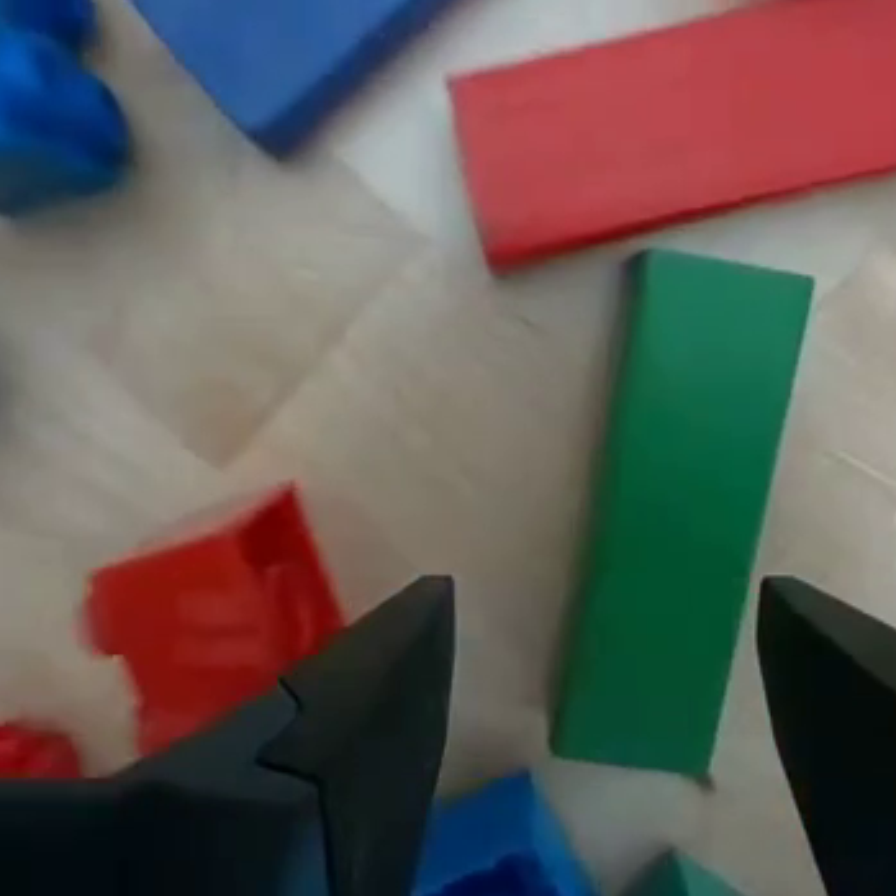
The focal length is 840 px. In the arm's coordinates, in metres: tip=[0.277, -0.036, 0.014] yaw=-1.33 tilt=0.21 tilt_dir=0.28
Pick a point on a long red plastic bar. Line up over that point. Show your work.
Long red plastic bar: at (735, 124)
Where the gripper would land: (601, 577)
Gap right in the image: about 0.016 m
Gap up in the image: about 0.063 m
Image right, in the arm's axes = (cos(yaw), sin(yaw)) = (cos(-1.33), sin(-1.33)) = (0.238, -0.971)
Image up, in the arm's axes = (-sin(yaw), cos(yaw)) = (0.971, 0.238)
Move = gap right * image right + gap up * image up = 0.016 * (0.238, -0.971) + 0.063 * (0.971, 0.238) = (0.065, -0.001) m
Target = tip + move = (0.277, -0.036) + (0.065, -0.001) = (0.342, -0.037) m
Length of the move = sqrt(0.065^2 + (-0.001)^2) = 0.065 m
Lined up to begin with (within 0.02 m)? 0.065 >= 0.02, so no
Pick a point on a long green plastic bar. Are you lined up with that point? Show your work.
Long green plastic bar: at (681, 512)
Where the gripper would land: (601, 577)
Gap right in the image: about 0.012 m
Gap up in the image: about 0.010 m
Image right, in the arm's axes = (cos(yaw), sin(yaw)) = (cos(-1.33), sin(-1.33)) = (0.238, -0.971)
Image up, in the arm's axes = (-sin(yaw), cos(yaw)) = (0.971, 0.238)
Move = gap right * image right + gap up * image up = 0.012 * (0.238, -0.971) + 0.010 * (0.971, 0.238) = (0.013, -0.009) m
Target = tip + move = (0.277, -0.036) + (0.013, -0.009) = (0.290, -0.045) m
Length of the move = sqrt(0.013^2 + (-0.009)^2) = 0.016 m
Lined up (within 0.02 m)? 0.016 < 0.02, so yes
